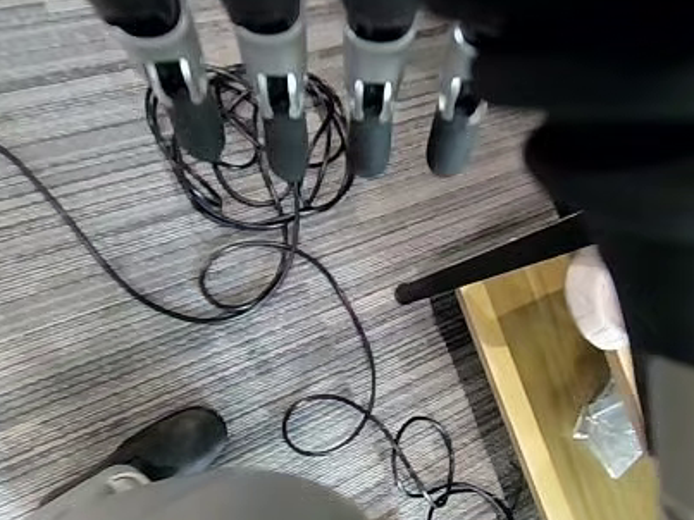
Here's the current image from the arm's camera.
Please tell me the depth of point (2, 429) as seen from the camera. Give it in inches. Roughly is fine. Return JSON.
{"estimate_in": 19}
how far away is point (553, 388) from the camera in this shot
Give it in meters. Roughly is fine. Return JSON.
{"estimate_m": 0.60}
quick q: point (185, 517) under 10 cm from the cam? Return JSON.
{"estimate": false}
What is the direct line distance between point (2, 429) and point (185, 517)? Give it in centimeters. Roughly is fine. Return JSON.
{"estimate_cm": 44}
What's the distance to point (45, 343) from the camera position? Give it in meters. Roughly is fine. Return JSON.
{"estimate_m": 0.52}
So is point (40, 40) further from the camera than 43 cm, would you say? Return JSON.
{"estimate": true}
